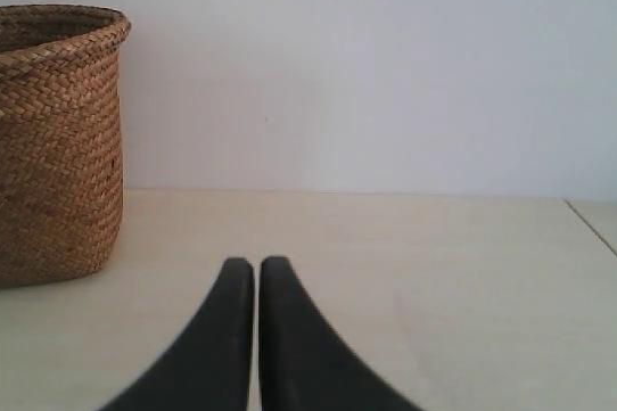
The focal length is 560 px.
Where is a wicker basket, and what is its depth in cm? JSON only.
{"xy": [10, 130], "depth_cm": 45.3}
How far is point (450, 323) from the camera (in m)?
0.498
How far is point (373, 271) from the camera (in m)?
0.568
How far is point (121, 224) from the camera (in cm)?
64.8
